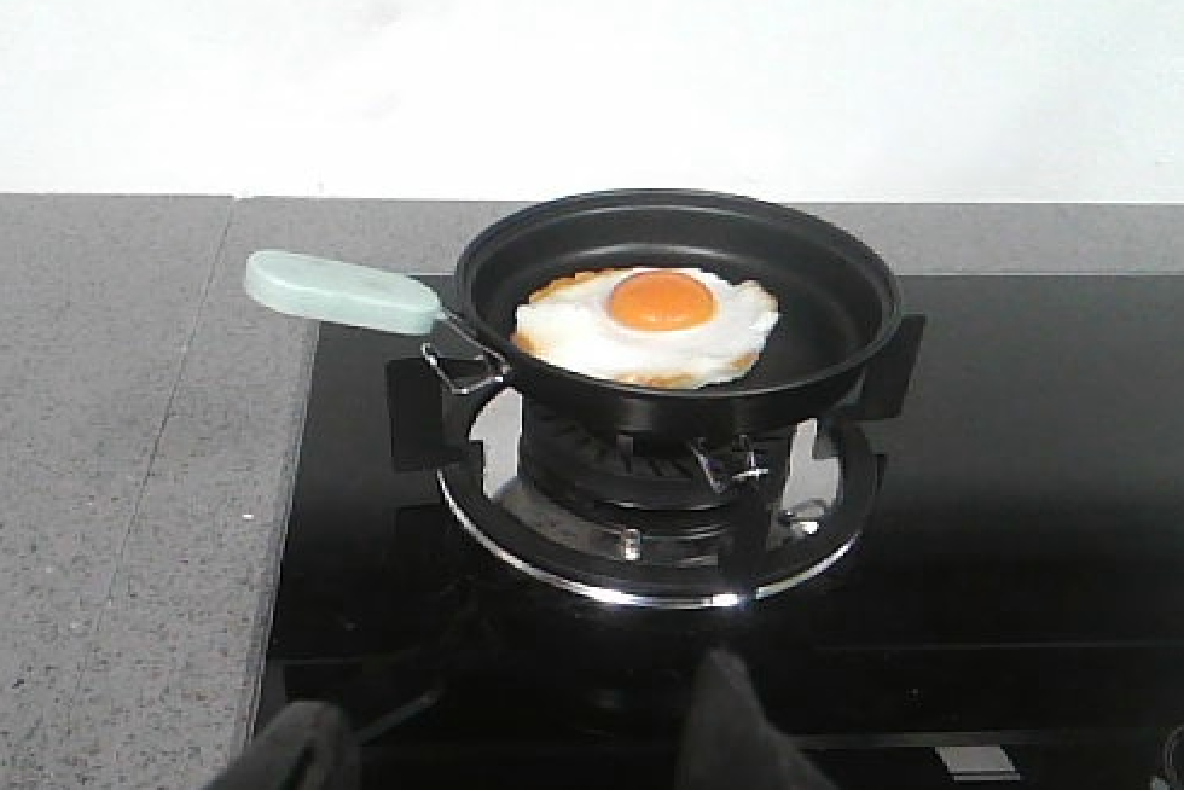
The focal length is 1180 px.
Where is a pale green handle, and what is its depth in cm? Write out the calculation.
Location: (298, 283)
Edge pixels: (245, 275), (440, 311)
Span in the image = √((440 - 245)² + (311 - 275)²) = 198 px
Actual span ≈ 6.3 cm
Depth = focal length · actual span / span in the image = 1180 · 6.3 / 198 = 37.5 cm
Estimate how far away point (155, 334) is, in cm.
56.9
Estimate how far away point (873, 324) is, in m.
0.43
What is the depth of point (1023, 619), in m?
0.43
